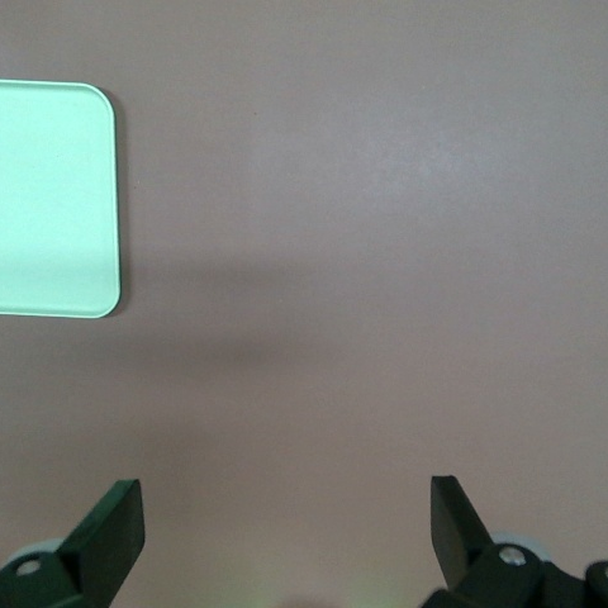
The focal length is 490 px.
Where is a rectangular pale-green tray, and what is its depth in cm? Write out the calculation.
Pixel: (14, 157)
Endpoints: (15, 81), (15, 313)
Span in the image = 313 − 81 = 232 px
Physical span ≈ 26.6 cm
Distance from the camera = focal length × physical span ÷ span in the image = 490 × 26.6 ÷ 232 = 56.2 cm
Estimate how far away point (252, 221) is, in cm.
56.9
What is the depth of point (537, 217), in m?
0.563
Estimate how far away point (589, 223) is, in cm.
56.3
